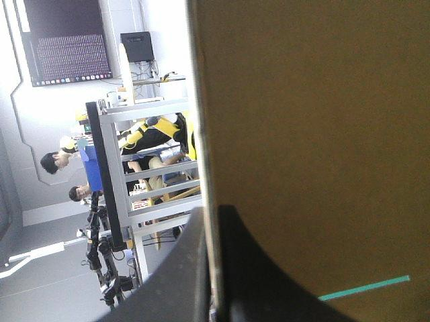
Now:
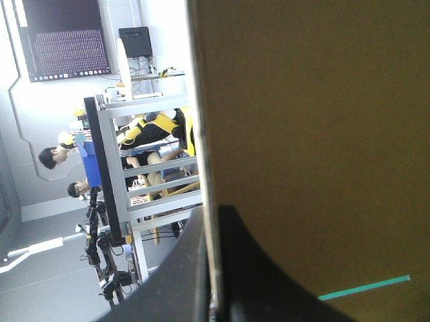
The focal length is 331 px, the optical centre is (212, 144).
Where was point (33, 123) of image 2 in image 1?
[35, 128]
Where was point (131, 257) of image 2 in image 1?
[132, 262]
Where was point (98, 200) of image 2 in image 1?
[99, 204]
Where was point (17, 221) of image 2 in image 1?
[18, 225]
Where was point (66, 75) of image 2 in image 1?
[68, 80]
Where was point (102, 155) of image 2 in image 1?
[103, 159]
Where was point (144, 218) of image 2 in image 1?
[145, 222]
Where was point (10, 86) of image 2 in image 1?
[12, 90]
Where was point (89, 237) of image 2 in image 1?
[90, 241]
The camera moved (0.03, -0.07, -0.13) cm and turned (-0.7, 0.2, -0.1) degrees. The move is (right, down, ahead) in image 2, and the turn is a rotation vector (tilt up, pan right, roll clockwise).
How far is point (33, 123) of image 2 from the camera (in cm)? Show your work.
In image 1: (35, 128)
Lens distortion: small
Corrected for the turn = (35, 128) rotated by (0.7, -0.2, 0.1) degrees = (33, 124)
Parallax in y = 124 - 123 = 1 px, too small to triangulate
Estimated depth ≈ 480.3 cm
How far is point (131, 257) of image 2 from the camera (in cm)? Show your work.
In image 1: (132, 262)
Lens distortion: small
Corrected for the turn = (132, 262) rotated by (0.7, -0.2, 0.1) degrees = (131, 257)
Parallax in x = 131 - 131 = 0 px, too small to triangulate
Estimated depth ≈ 204.4 cm
